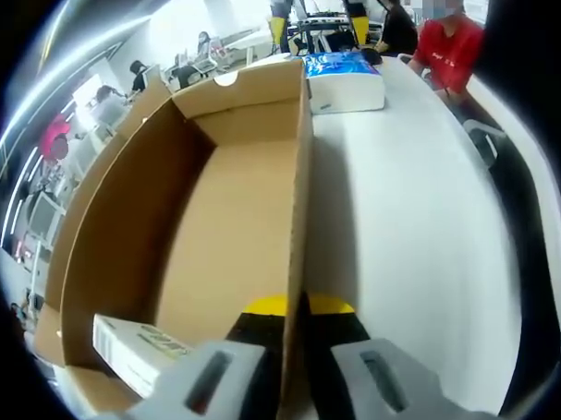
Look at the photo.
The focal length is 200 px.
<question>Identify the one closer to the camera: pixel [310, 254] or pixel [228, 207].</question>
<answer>Pixel [310, 254]</answer>
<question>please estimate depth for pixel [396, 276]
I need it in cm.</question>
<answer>Approx. 11.6 cm</answer>
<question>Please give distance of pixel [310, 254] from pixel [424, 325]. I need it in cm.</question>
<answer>Approx. 10.5 cm</answer>
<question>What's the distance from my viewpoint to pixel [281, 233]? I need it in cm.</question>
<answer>Approx. 15.5 cm</answer>
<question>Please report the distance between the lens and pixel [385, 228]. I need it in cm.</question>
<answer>Approx. 13.7 cm</answer>
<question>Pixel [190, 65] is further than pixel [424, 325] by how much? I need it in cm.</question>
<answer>Approx. 233.3 cm</answer>
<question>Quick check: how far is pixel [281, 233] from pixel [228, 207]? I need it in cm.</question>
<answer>Approx. 6.0 cm</answer>
